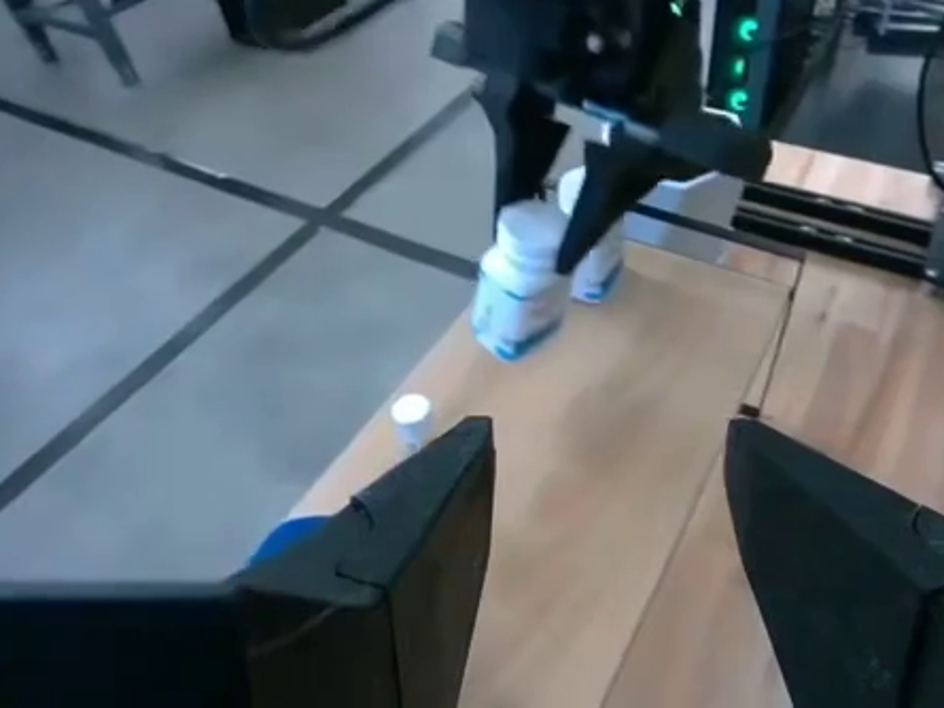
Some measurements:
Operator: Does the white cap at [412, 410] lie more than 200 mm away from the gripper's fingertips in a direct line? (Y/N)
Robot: Y
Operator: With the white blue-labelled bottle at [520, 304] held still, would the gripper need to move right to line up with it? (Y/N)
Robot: N
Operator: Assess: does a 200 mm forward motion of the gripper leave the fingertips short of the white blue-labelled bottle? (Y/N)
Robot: Y
